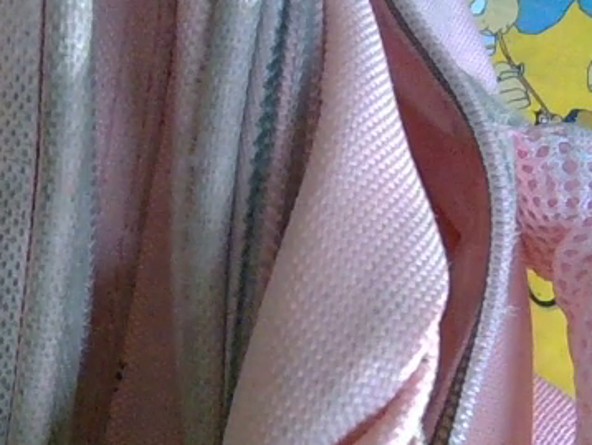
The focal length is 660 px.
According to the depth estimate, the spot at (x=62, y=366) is 79 millimetres from the camera.
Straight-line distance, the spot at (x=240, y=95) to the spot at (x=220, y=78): 3 millimetres.
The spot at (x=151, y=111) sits 90 millimetres from the camera.
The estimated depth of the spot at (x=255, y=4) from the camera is 86 millimetres.
